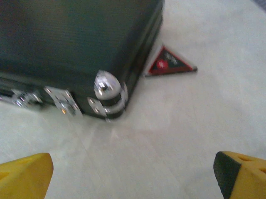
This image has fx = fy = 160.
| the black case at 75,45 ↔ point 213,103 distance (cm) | 15.9 |
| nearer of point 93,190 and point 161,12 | point 93,190 |
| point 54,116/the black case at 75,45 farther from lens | point 54,116 |
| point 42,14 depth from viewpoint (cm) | 19.6 |
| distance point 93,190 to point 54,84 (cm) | 9.8 |
